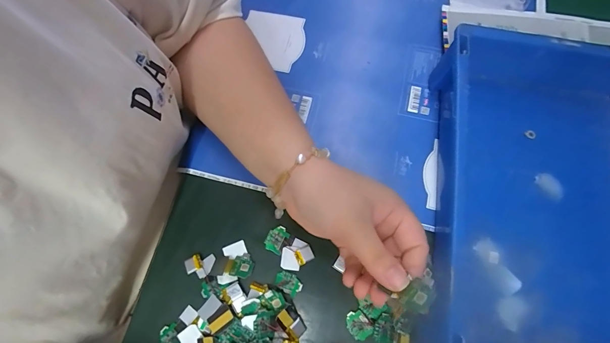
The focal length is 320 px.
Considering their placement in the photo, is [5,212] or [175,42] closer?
[5,212]

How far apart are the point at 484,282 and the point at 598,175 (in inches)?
6.82

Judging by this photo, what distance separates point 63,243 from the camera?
0.20m

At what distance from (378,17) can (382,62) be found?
64 mm

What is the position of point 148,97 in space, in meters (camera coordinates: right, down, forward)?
(-0.115, -0.055, 0.232)

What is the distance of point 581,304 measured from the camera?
287 millimetres

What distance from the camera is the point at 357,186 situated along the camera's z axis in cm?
24.6

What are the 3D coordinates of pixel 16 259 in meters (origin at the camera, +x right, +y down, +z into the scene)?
(-0.166, 0.050, 0.182)

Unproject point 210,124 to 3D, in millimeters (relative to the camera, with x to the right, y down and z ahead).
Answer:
(-92, -46, 308)

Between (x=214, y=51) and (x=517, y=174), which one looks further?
(x=517, y=174)

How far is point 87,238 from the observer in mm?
215

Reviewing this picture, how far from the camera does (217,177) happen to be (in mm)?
333

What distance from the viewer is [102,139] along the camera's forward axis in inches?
7.99

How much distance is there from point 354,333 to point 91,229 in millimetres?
228

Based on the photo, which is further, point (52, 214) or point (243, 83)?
point (243, 83)

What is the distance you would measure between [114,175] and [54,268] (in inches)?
2.68

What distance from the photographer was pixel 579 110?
0.34 metres

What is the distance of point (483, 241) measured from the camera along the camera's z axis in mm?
289

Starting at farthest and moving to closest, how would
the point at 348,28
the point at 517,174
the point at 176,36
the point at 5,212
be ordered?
the point at 348,28, the point at 517,174, the point at 176,36, the point at 5,212

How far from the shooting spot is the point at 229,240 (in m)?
0.32

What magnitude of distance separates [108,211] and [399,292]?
0.21 metres

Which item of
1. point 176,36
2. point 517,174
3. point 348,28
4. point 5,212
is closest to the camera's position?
point 5,212

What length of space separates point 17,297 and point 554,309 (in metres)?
0.41
